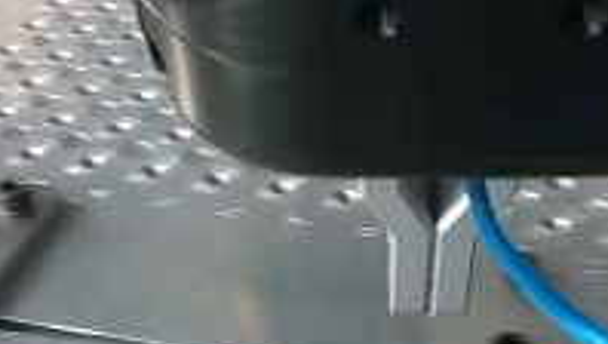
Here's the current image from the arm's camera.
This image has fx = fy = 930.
> Checking: how far is the spot at pixel (170, 339) from the spot at pixel (155, 342) in millimeters?
4 mm
> Could you tell me how far apart the spot at pixel (290, 317) and the spot at pixel (385, 290) really are in millimeters?
26 mm
> From the camera, how far is the spot at pixel (277, 191) in millimeters?
276 mm
> What's the depth of the spot at pixel (155, 342) in this frame in millimeters?
225 mm
> Camera distance of the spot at pixel (385, 290) in millimeters?
237 mm
